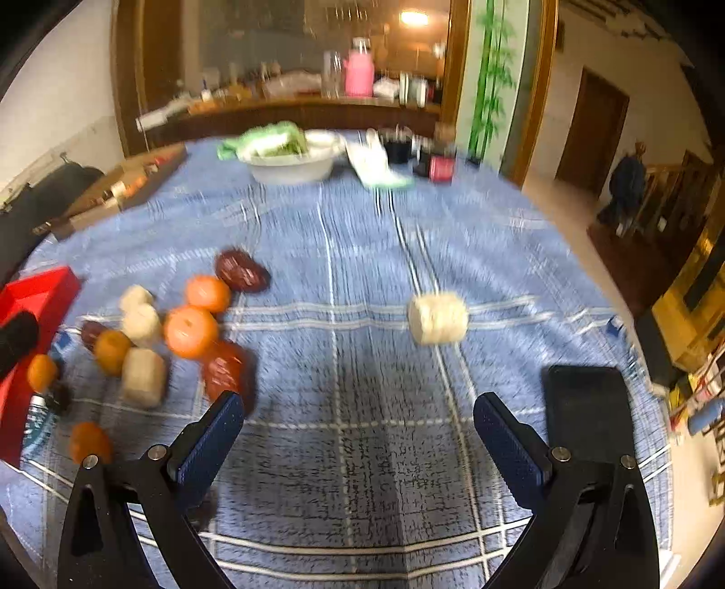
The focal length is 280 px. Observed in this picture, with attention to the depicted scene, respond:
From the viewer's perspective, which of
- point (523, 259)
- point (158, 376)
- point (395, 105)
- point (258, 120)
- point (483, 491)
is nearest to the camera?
point (483, 491)

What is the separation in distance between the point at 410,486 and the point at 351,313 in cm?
12.1

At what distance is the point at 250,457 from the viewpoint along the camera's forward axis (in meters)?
0.126

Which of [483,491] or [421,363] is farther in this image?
[421,363]

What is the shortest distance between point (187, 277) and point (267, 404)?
149 millimetres

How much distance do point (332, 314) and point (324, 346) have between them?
2.8cm

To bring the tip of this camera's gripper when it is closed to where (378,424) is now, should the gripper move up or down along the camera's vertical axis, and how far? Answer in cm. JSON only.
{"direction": "down", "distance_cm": 2.5}

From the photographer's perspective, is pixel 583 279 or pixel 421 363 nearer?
pixel 421 363

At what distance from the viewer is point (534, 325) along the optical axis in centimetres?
17.6

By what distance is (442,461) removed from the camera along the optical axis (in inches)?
5.11

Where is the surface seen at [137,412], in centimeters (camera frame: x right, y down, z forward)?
(-14.6, 6.6, 13.2)

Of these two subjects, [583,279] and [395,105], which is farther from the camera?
[395,105]

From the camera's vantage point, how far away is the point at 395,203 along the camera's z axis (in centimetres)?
31.5

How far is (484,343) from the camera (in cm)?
18.4

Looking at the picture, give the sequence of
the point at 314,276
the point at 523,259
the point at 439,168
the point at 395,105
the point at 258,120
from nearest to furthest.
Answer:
the point at 314,276
the point at 523,259
the point at 439,168
the point at 395,105
the point at 258,120

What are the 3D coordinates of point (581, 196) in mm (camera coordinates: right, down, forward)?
(3306, -1723, 2866)

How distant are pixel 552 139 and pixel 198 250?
14.589 ft

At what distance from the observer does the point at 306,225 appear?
261 mm

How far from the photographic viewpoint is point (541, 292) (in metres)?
0.219

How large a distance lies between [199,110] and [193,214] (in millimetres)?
775

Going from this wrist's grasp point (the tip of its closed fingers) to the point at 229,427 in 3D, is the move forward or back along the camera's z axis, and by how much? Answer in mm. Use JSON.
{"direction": "back", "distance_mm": 38}

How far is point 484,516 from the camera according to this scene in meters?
0.106

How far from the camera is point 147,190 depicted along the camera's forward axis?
1.119 ft

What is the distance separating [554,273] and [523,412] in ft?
0.519

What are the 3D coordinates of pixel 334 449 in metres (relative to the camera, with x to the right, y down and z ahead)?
(-0.013, 0.072, 0.134)

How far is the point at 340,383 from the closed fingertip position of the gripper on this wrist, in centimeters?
3.4

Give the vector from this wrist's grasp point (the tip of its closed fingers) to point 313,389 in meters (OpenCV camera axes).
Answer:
(-0.028, 0.009, 0.028)
